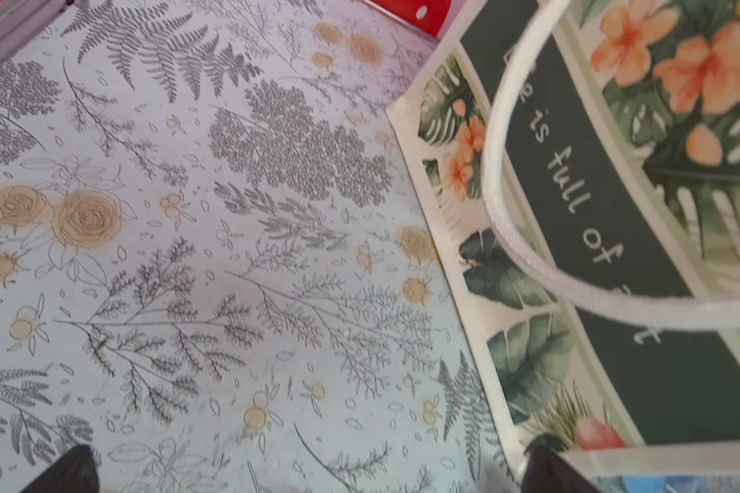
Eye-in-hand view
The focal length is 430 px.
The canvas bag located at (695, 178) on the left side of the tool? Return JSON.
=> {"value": false}
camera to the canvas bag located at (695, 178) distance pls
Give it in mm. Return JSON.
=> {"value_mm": 194}
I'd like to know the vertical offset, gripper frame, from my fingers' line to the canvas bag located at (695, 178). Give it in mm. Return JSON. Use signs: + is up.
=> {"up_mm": 14}
